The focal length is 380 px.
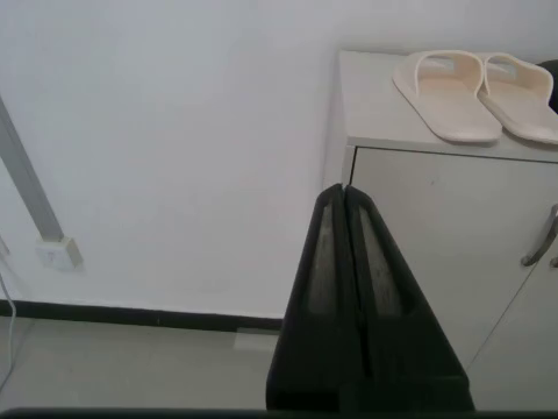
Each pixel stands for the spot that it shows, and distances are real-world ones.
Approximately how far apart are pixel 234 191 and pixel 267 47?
263 millimetres

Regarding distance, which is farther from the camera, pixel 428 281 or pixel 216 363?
pixel 216 363

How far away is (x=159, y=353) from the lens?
0.918 meters

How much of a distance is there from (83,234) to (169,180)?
0.244 m

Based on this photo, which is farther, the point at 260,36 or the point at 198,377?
the point at 198,377

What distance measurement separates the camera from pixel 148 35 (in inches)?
21.87

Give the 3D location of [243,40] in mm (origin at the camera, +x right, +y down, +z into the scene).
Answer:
(-51, -244, 550)

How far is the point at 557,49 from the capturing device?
0.527 metres

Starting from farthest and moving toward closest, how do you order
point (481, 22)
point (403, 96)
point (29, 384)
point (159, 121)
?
1. point (29, 384)
2. point (159, 121)
3. point (481, 22)
4. point (403, 96)

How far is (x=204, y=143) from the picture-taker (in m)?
0.653

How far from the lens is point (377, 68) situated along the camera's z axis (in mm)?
479

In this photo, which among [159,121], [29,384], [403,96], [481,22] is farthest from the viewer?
[29,384]

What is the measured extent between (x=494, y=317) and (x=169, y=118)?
571 millimetres

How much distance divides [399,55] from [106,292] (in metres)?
0.805

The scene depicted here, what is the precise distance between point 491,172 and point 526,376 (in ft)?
1.417

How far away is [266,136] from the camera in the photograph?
0.636m

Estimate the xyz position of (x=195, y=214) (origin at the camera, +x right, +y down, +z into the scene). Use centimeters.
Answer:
(-16.1, 1.0, 74.7)

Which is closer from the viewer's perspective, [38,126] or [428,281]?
[428,281]

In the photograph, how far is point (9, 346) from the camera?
36.42 inches

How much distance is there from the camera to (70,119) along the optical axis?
64.3cm

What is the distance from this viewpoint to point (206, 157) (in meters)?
0.668

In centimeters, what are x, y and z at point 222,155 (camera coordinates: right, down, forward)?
(-9.7, -9.3, 66.4)

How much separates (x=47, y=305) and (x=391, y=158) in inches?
36.74
